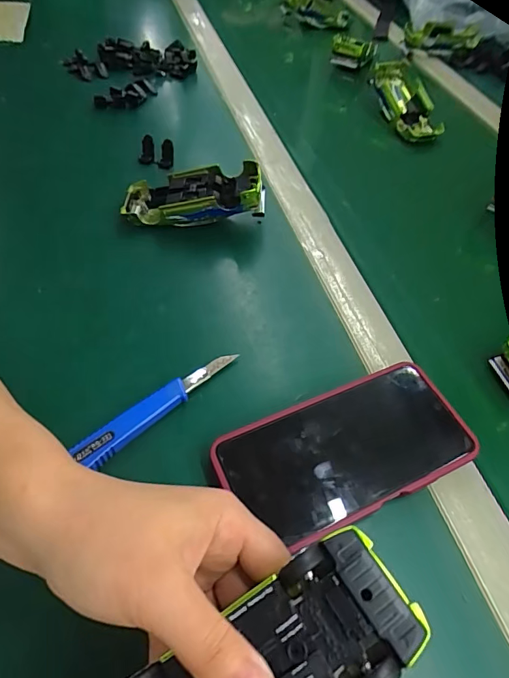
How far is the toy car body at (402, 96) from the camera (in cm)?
56.3
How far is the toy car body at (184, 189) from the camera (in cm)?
40.9
